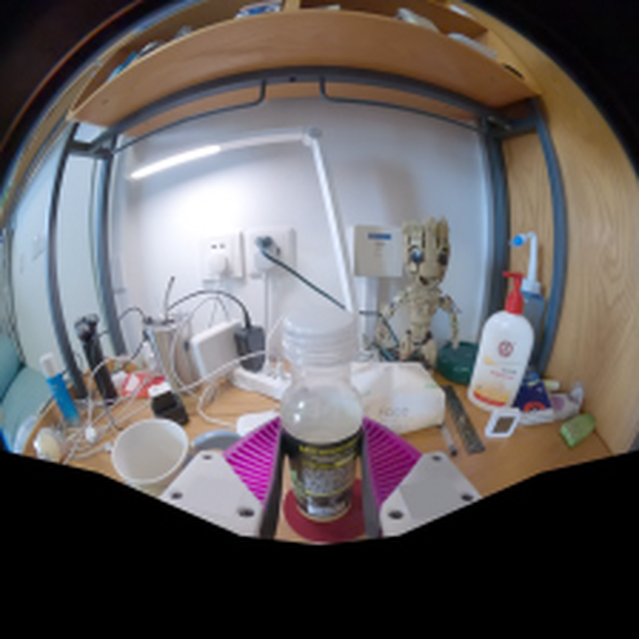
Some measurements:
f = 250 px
wooden desk in view	Yes
farther from camera (point (263, 323) vs the white cup at pixel (149, 452))	Point (263, 323)
depth of point (429, 443)	254 mm
